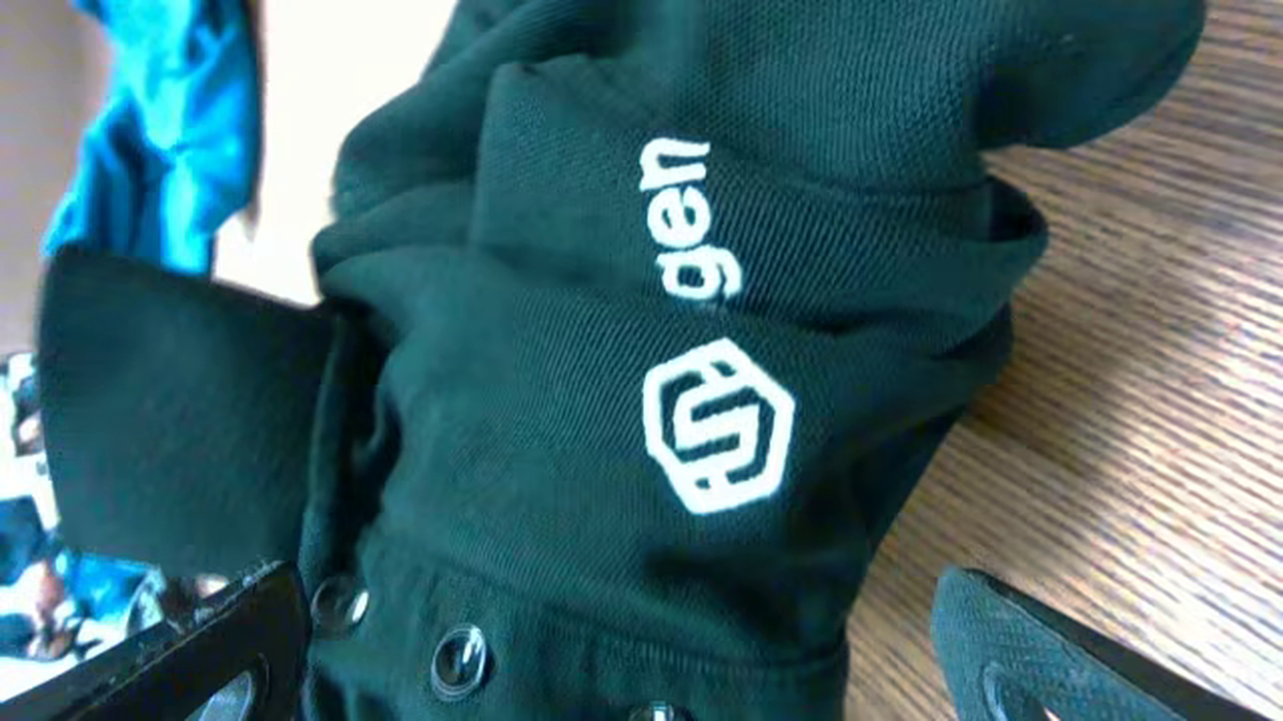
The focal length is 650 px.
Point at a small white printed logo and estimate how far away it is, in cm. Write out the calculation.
Position in the image: (706, 419)
Edge pixels: (695, 348), (746, 502)
Span in the image = sqrt((746 - 695)**2 + (502 - 348)**2) = 162 px
Actual span ~ 2.2 cm
Depth = focal length * actual span / span in the image = 650 * 2.2 / 162 = 8.8 cm
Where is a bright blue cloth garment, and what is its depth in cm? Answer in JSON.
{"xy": [141, 173], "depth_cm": 41.8}
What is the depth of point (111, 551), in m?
0.141
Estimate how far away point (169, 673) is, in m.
0.066
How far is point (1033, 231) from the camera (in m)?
0.090
